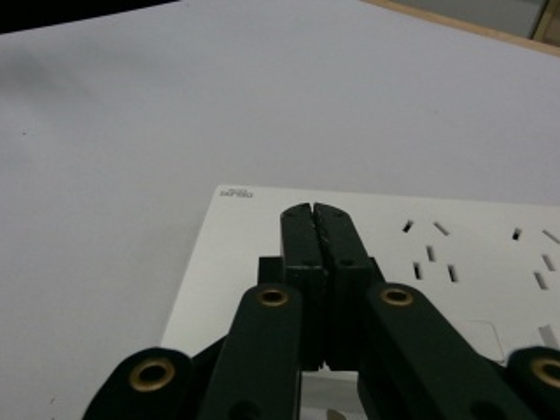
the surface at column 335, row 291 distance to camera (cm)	8
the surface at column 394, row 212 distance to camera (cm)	16
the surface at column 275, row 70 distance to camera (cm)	33
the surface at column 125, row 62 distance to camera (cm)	35
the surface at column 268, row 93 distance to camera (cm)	30
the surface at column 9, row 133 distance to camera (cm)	26
